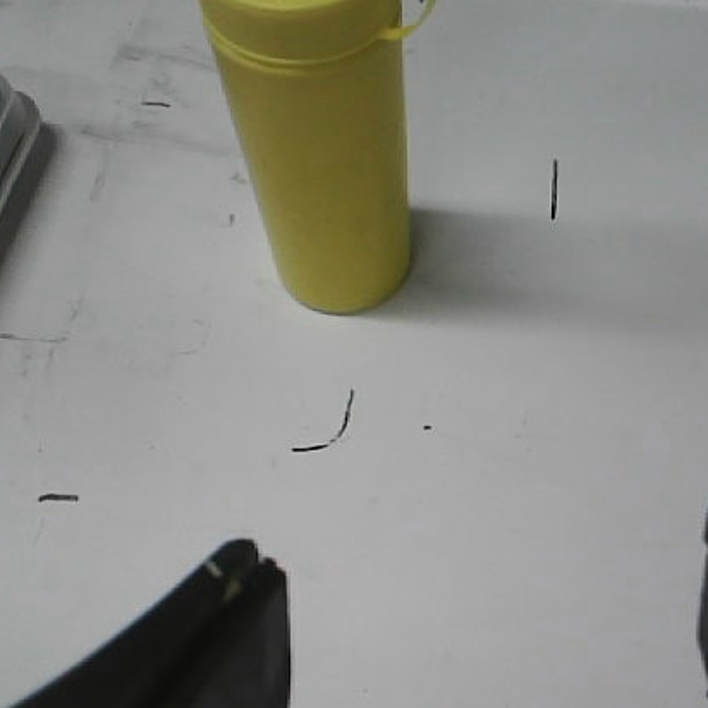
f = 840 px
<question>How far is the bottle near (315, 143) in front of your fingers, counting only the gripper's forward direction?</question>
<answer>About 19.5 cm.</answer>
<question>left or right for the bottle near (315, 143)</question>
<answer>Left for the bottle near (315, 143).</answer>
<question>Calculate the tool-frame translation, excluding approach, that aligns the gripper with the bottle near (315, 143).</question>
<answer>Shift 5.7 cm to the left and 4.0 cm up.</answer>
